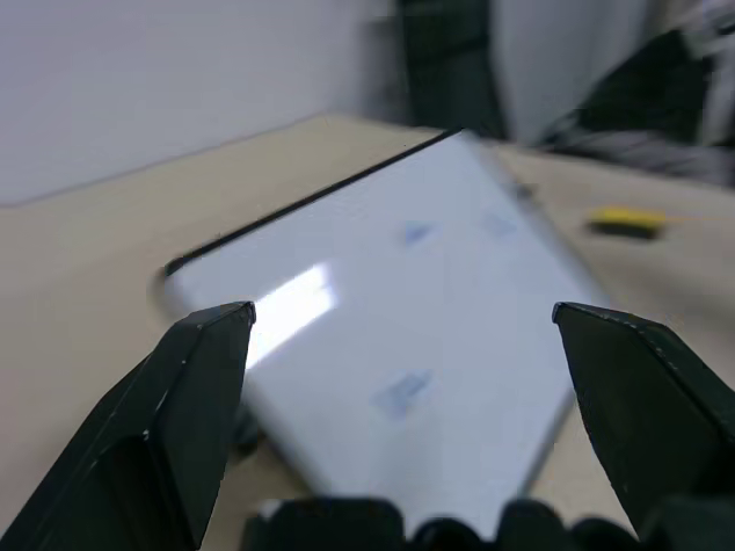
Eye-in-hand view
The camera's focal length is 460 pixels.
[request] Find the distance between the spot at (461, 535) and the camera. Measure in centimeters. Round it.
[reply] roughly 6cm
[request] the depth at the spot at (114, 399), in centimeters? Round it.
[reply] roughly 6cm
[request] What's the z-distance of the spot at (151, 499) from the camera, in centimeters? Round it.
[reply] roughly 6cm
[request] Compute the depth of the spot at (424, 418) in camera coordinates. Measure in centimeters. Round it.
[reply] roughly 24cm
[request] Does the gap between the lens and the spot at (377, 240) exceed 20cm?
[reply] yes
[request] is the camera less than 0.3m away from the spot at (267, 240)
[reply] yes
